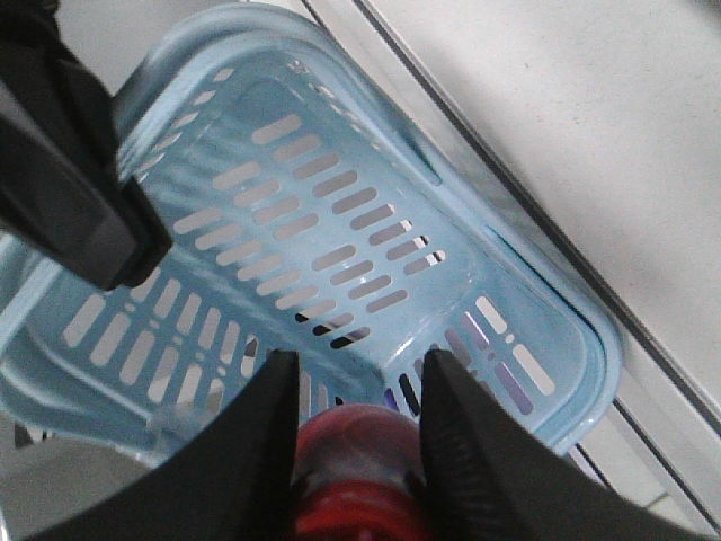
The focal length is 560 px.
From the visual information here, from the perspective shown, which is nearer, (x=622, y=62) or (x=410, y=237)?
(x=622, y=62)

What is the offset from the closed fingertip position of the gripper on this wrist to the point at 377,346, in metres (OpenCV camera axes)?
(0.012, 0.044, 0.328)

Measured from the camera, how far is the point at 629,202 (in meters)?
0.300

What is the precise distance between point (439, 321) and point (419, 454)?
0.319m

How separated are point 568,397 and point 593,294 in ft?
0.181

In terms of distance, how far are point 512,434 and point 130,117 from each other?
15.8cm

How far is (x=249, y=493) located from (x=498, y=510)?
0.034 m

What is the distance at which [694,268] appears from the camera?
282mm

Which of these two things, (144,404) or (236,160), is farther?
(236,160)

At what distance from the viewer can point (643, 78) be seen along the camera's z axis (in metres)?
0.315

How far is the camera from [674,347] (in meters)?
0.272

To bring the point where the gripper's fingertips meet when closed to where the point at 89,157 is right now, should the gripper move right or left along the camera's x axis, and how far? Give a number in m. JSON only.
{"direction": "left", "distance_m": 0.082}

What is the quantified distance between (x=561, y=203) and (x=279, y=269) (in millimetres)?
204

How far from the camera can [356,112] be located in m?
0.211

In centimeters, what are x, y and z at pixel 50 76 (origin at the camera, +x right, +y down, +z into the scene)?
(-9.4, -5.4, 16.8)

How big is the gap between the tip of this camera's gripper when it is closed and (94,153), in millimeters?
113

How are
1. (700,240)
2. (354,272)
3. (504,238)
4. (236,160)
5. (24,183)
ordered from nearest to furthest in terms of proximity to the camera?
(24,183), (504,238), (700,240), (236,160), (354,272)

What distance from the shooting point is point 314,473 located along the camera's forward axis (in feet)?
0.335

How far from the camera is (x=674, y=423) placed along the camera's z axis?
0.265 meters

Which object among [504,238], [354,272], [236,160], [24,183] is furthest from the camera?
[354,272]

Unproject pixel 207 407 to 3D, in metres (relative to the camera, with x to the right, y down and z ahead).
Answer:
(-0.088, 0.086, 0.315)

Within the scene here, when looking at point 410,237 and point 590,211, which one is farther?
point 410,237

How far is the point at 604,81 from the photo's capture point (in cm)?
32.0

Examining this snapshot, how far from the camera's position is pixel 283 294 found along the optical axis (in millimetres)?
421

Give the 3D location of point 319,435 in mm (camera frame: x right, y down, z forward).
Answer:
(-9, 37, 113)

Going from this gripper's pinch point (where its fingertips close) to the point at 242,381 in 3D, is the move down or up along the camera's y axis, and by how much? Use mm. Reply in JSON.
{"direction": "down", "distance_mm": 50}

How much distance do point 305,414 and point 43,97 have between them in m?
0.290
